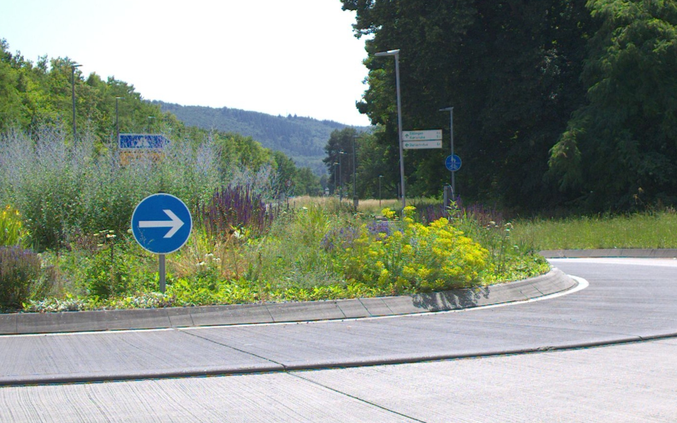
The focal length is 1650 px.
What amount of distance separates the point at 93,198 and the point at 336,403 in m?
9.51

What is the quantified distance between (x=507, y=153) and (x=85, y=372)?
54005 mm

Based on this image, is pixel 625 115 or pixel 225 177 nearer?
pixel 225 177

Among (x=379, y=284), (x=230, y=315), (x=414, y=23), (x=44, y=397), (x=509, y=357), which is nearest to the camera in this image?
(x=44, y=397)

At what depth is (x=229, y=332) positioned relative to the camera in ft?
48.5

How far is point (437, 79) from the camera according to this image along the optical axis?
6594cm

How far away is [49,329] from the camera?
14573 millimetres

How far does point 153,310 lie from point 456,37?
45.4 meters

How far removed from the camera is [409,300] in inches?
642

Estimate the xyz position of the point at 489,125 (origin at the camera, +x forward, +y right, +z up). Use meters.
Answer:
(65.55, 6.00, 3.38)

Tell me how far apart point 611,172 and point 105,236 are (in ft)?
125

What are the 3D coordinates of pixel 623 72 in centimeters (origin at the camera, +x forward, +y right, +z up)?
(5442, 941, 456)

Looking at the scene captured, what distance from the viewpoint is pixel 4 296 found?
14.8 m

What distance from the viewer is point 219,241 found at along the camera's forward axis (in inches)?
705

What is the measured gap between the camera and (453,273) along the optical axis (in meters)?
16.8

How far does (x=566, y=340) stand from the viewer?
13800mm

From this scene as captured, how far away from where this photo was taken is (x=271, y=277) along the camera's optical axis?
17233 mm

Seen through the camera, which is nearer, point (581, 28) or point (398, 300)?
point (398, 300)

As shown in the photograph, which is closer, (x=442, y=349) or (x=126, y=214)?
(x=442, y=349)

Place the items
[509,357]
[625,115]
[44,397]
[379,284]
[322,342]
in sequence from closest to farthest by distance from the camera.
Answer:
[44,397], [509,357], [322,342], [379,284], [625,115]

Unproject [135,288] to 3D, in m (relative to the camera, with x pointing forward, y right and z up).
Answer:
(16.52, -2.02, -0.76)

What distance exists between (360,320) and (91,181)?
5.12m

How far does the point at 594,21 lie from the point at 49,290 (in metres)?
50.7
